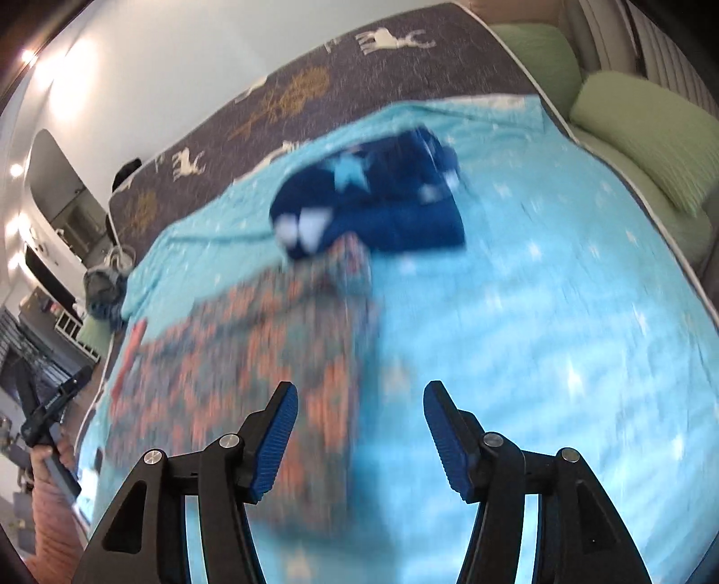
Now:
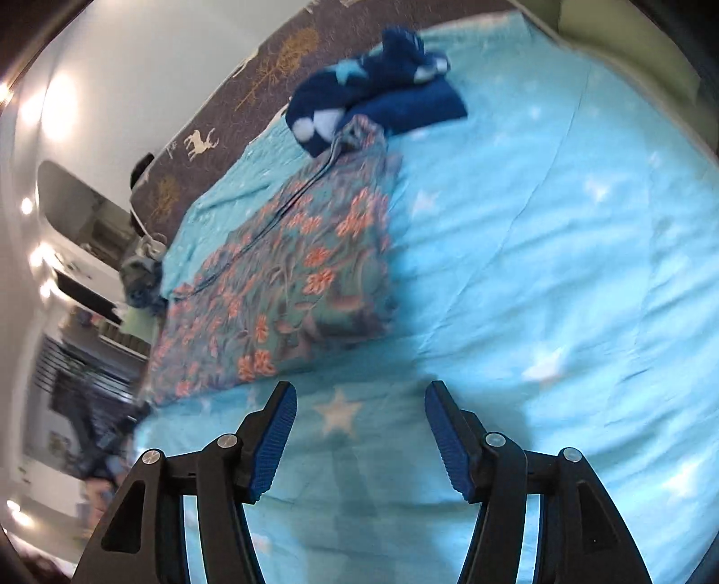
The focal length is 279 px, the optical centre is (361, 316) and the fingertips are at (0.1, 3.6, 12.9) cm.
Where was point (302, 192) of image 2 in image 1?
[274, 315]
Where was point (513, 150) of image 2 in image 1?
[504, 309]
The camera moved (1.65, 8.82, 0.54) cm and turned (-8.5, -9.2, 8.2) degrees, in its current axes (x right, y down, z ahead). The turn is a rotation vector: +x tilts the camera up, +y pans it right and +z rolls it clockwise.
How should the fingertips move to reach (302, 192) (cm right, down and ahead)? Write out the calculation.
Same point in image 1: (274, 315)
Lens distortion: too large to triangulate
Depth: about 24.7 cm
Right of the camera: about -5.8 cm
Down from the camera: about -12.0 cm
From the fingertips = (right, down, depth) - fingertips = (-5.8, -12.0, 24.7) - (0.1, 3.6, 12.9) = (-5.9, -15.6, 11.8) cm
Between the fingers? no
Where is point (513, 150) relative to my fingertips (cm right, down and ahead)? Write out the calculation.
Same point in image 1: (504, 309)
Lens distortion: too large to triangulate
Depth: about 17.3 cm
Right of the camera: about 12.4 cm
Down from the camera: about -13.7 cm
From the fingertips = (right, down, depth) - fingertips = (12.4, -13.7, 17.3) - (0.1, 3.6, 12.9) = (12.3, -17.3, 4.4) cm
Between the fingers? no
